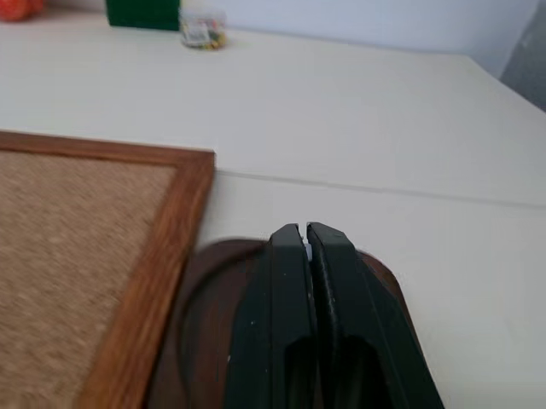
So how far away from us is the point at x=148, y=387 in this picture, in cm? In this image, the depth of the point at x=148, y=387 is roughly 9.9 centimeters.
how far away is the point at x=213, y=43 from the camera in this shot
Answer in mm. The point at x=213, y=43 lies at roughly 404 millimeters from the camera.
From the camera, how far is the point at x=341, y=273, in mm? From the lens, the point at x=341, y=273 is about 68 millimeters away.
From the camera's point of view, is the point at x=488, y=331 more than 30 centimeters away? no
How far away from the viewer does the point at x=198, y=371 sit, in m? In this image, the depth of the point at x=198, y=371 is roughly 0.104 meters.
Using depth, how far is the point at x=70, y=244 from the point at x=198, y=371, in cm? The distance separating the point at x=70, y=244 and the point at x=198, y=371 is roughly 7.8 centimeters.
